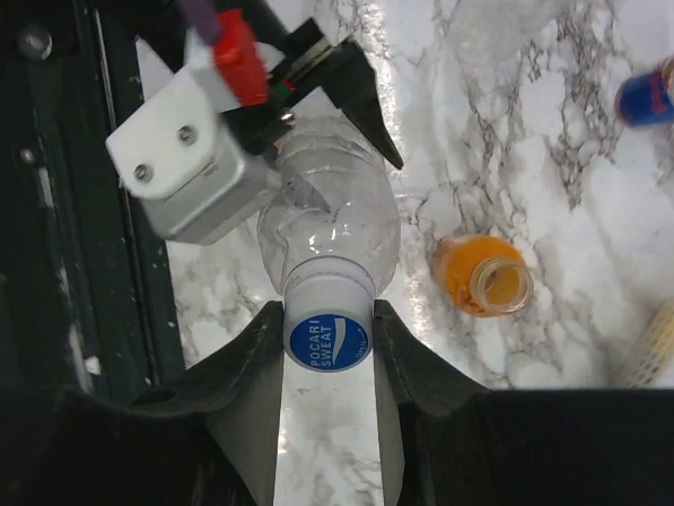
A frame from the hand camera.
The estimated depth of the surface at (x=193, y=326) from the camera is 42.4 cm.
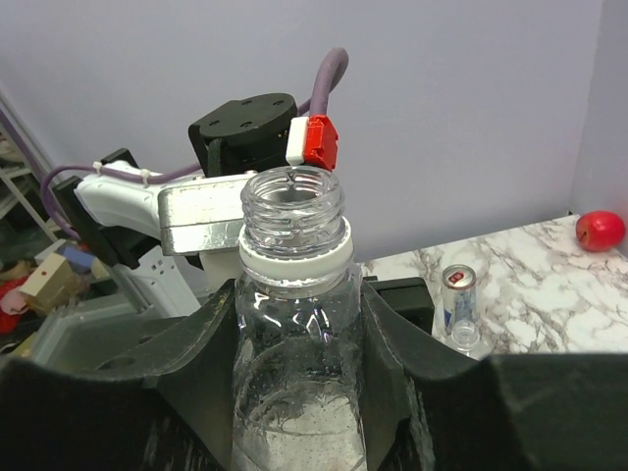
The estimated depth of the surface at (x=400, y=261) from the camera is 86.9 cm.
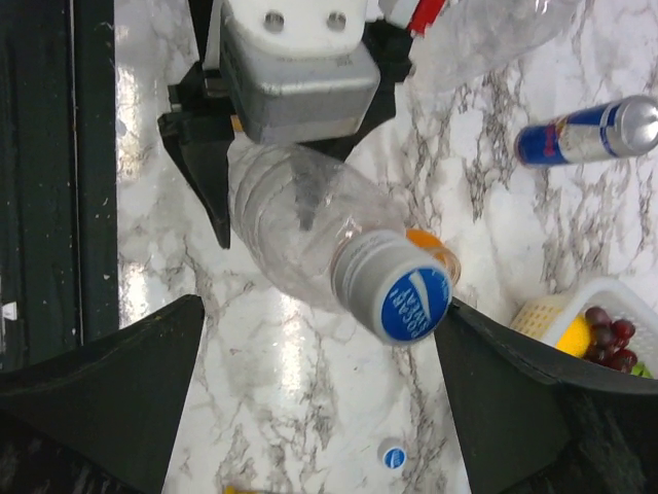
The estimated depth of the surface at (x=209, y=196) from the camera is 21.7 cm.
